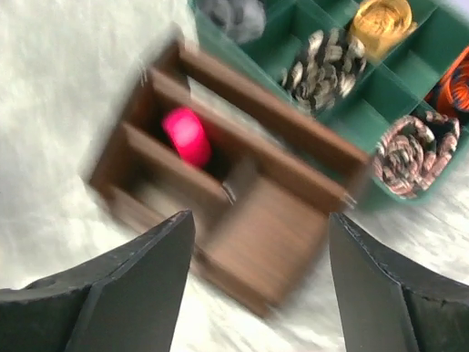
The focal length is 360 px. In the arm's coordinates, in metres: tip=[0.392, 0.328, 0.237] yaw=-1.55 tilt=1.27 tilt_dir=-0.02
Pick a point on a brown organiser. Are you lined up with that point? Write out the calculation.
Brown organiser: pixel (259, 240)
Spot straight below the gripper: (244, 267)
Error right in the picture ≈ 0.011 m
Error up in the picture ≈ 0.021 m
Picture right, in the arm's axes = (cos(yaw), sin(yaw)) = (cos(-1.55), sin(-1.55)) = (0.021, -1.000)
Picture up, in the arm's axes = (-sin(yaw), cos(yaw)) = (1.000, 0.021)
Move = error right * picture right + error up * picture up = 0.011 * (0.021, -1.000) + 0.021 * (1.000, 0.021) = (0.021, -0.011) m
Goal = tip + move = (0.392, 0.328) + (0.021, -0.011) = (0.413, 0.317) m
Distance to move = sqrt(0.021^2 + (-0.011)^2) = 0.024 m
Lined up (within 0.02 m)? 0.024 >= 0.02, so no
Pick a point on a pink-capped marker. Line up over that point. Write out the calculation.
Pink-capped marker: pixel (180, 124)
Spot straight below the gripper: (244, 267)
Error right in the picture ≈ -0.053 m
Error up in the picture ≈ 0.097 m
Picture right, in the arm's axes = (cos(yaw), sin(yaw)) = (cos(-1.55), sin(-1.55)) = (0.021, -1.000)
Picture up, in the arm's axes = (-sin(yaw), cos(yaw)) = (1.000, 0.021)
Move = error right * picture right + error up * picture up = -0.053 * (0.021, -1.000) + 0.097 * (1.000, 0.021) = (0.096, 0.055) m
Goal = tip + move = (0.392, 0.328) + (0.096, 0.055) = (0.488, 0.383) m
Distance to move = sqrt(0.096^2 + 0.055^2) = 0.111 m
Lined up before moving (within 0.02 m)? 0.111 >= 0.02, so no
